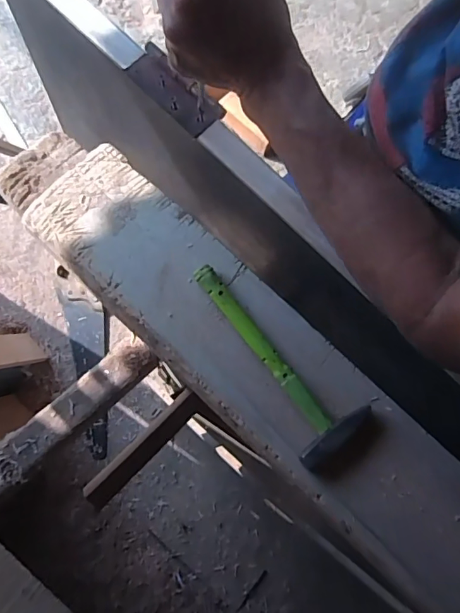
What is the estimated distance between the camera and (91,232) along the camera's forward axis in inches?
20.50

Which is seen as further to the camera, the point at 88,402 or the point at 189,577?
the point at 189,577

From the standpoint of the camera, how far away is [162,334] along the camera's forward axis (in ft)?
1.665

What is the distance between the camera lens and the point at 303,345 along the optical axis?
1.743ft

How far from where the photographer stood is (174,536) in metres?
1.077

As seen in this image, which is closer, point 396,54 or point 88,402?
point 396,54

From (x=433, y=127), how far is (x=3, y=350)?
95.9cm

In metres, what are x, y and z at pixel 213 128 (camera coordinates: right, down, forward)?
(-0.017, -0.178, 0.470)

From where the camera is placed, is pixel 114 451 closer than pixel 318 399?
No

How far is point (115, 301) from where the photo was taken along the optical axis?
0.513 m

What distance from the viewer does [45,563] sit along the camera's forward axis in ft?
3.301

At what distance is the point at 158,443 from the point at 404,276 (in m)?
0.465

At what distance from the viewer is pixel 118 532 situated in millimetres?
1074

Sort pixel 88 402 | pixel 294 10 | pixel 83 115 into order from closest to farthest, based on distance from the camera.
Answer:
pixel 88 402 < pixel 83 115 < pixel 294 10

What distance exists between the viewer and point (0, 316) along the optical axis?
3.795 ft

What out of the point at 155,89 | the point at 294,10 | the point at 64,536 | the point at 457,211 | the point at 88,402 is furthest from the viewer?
the point at 294,10

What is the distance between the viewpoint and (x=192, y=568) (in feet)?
3.491

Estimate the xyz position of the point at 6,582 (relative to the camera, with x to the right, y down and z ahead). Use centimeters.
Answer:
(-23.3, 28.7, 47.7)

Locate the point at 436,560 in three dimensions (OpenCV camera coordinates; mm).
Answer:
(211, 261, 491)

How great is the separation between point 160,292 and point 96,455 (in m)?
0.748

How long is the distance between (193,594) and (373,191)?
3.381 ft

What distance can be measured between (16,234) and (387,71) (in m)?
1.106

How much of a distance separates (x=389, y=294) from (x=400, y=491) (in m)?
0.277
